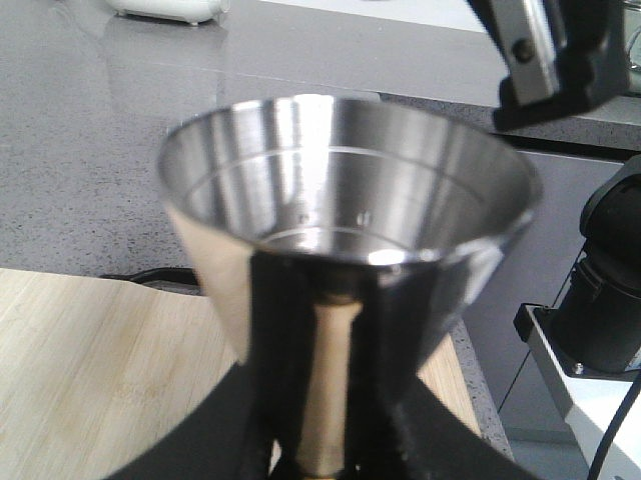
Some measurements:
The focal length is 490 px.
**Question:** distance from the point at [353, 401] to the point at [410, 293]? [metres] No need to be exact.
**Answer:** 0.02 metres

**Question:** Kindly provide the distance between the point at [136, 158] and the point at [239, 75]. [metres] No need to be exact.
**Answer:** 0.28 metres

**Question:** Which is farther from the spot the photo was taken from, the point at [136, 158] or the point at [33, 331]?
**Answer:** the point at [136, 158]

